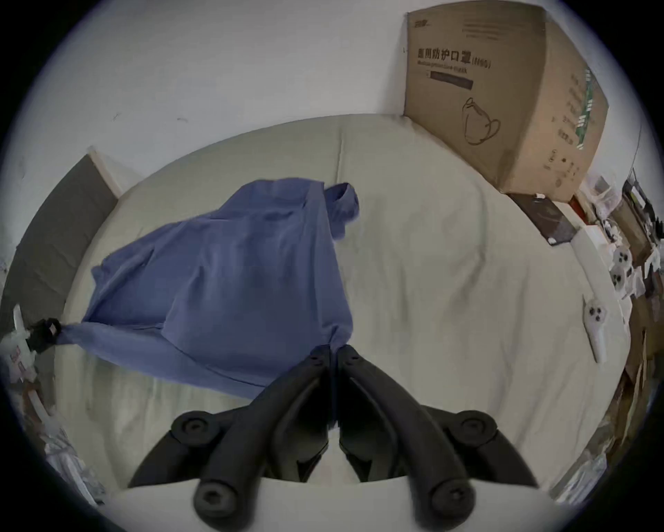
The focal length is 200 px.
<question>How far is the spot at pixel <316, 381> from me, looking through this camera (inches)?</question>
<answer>3.0in</answer>
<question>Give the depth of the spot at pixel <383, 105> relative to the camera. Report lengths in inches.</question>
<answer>24.3in</answer>
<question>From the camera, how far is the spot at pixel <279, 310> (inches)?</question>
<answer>7.0in</answer>
